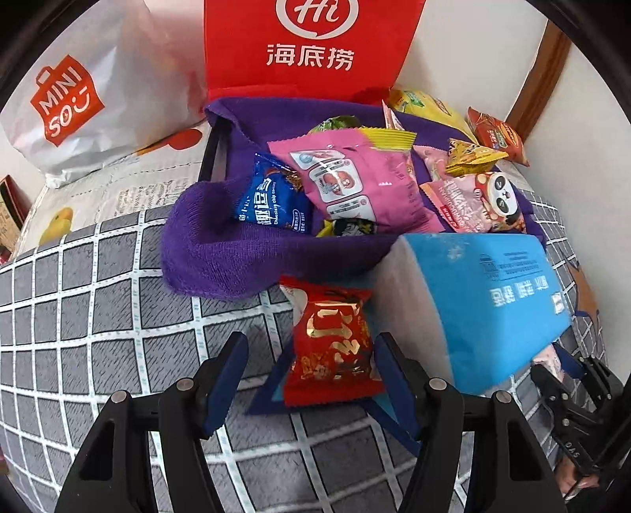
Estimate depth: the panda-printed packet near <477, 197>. Looks like 173 mm.
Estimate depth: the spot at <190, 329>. Looks like 126 mm.
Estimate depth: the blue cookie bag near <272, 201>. Looks like 153 mm.
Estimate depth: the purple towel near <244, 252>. Looks like 114 mm.
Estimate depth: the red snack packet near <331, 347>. Looks like 112 mm.
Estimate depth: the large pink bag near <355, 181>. Looks like 120 mm.
